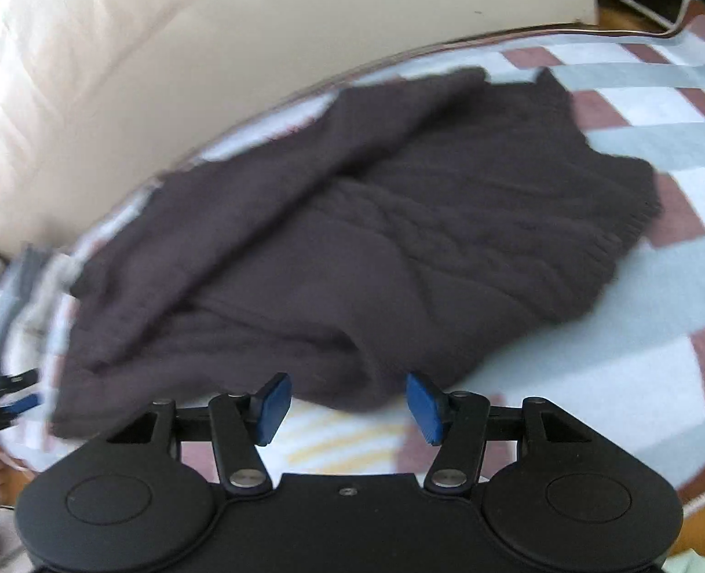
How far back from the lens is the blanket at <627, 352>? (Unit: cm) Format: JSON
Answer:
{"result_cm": 14.5}
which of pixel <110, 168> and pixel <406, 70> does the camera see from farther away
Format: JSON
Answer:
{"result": "pixel <110, 168>"}
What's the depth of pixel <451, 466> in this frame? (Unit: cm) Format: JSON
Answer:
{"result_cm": 6.0}
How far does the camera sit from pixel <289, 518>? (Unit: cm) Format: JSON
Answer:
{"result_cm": 4.5}
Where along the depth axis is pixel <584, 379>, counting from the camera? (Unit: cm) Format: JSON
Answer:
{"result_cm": 15.1}
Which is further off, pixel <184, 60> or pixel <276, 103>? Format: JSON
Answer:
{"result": "pixel <276, 103>"}
